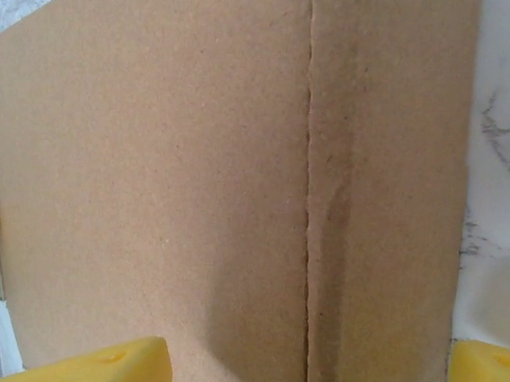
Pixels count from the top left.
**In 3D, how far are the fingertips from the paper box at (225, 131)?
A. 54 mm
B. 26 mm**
A. 54 mm

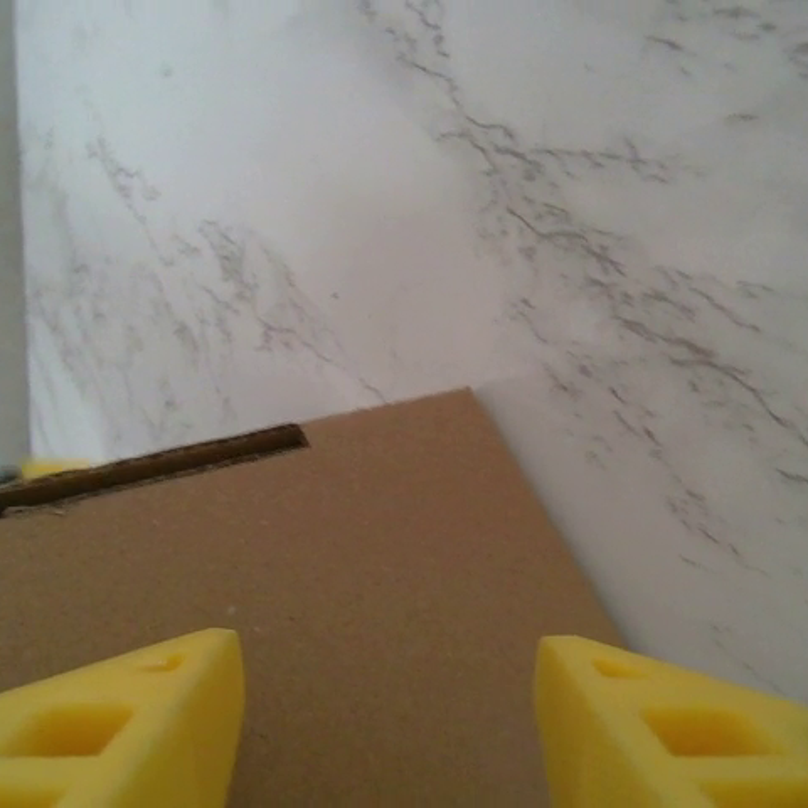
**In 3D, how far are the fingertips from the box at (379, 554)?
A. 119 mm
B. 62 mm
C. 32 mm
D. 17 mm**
C. 32 mm

